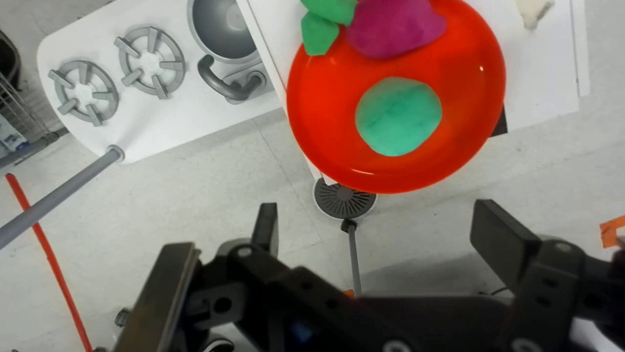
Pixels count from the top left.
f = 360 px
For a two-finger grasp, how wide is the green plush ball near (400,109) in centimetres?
6.3 cm
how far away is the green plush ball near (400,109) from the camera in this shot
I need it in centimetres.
26.8 cm
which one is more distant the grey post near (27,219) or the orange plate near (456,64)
the grey post
